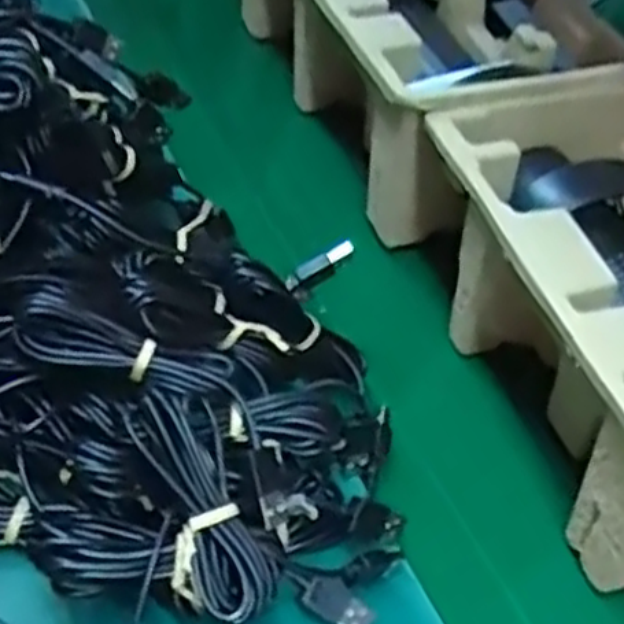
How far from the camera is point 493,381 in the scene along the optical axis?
49.7 cm

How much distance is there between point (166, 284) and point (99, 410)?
0.061 meters

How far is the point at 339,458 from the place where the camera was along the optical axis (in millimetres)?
416

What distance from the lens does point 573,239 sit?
0.393 meters

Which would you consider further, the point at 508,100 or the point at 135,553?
the point at 508,100

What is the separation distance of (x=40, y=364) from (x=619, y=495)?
23.2 cm

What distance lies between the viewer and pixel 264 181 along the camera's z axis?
666 mm

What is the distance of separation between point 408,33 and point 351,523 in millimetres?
259

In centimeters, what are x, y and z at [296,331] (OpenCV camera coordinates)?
(-0.7, 0.9, 42.6)

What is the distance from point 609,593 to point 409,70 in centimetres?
27.9

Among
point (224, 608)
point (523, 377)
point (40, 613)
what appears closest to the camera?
point (224, 608)

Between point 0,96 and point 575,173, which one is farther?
point 575,173

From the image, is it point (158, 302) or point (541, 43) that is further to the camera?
point (541, 43)

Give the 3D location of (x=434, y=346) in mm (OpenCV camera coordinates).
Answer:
(66, 18, 505)

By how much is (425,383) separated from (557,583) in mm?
121

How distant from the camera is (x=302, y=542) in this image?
0.383 metres

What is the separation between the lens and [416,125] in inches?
18.41

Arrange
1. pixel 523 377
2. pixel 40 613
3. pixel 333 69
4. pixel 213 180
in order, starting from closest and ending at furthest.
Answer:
pixel 40 613, pixel 523 377, pixel 333 69, pixel 213 180

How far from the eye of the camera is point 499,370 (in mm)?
498

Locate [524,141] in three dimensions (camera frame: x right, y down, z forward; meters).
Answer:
(0.107, -0.085, 0.473)

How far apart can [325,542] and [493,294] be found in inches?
5.80

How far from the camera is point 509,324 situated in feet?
1.540

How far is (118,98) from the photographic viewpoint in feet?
1.543
